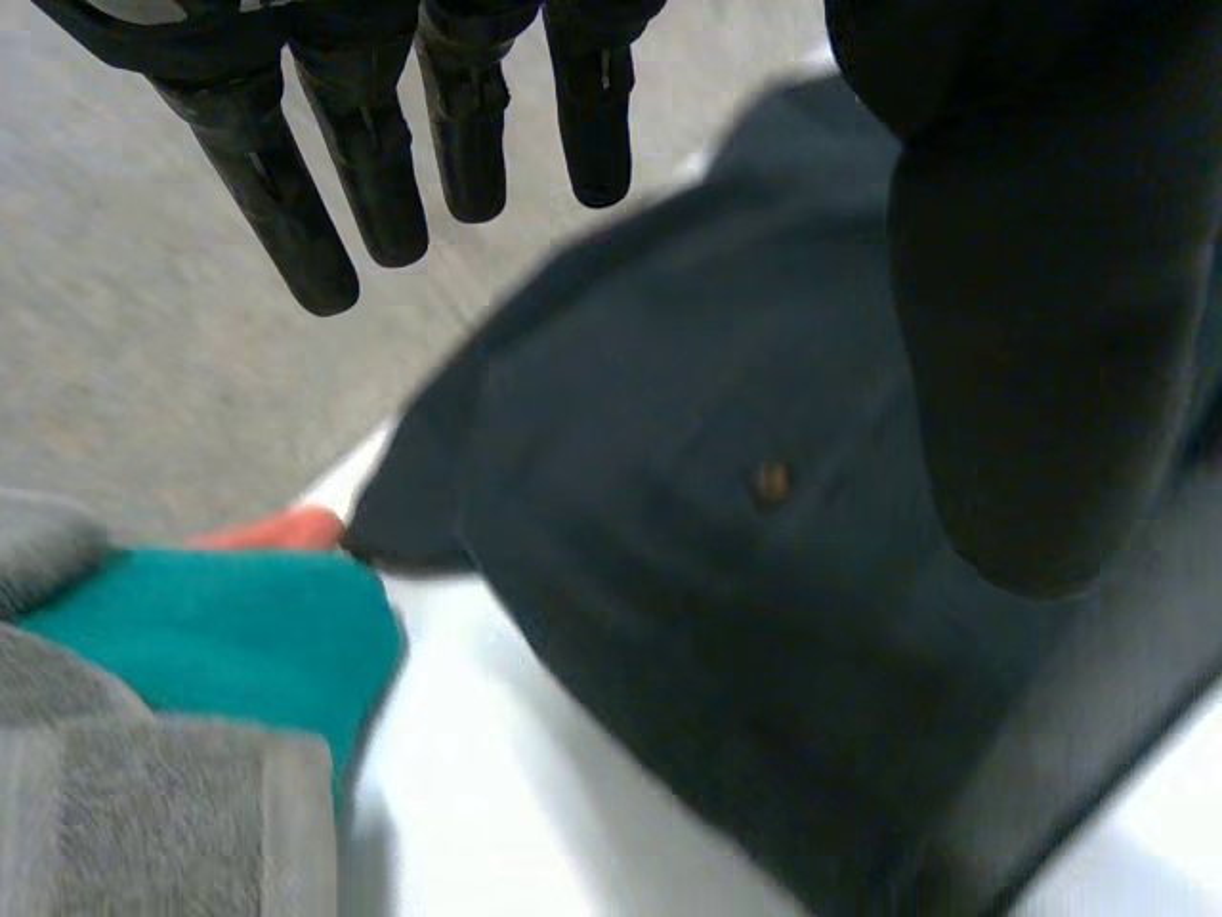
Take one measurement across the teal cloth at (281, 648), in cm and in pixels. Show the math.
True size ≈ 12.7 cm
Opposite edges: (110, 558), (379, 700)
Apparent size = √((379 − 110)² + (700 − 558)²) = 304 px
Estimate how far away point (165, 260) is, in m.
0.58
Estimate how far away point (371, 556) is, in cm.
39.9
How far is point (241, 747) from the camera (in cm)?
20.8
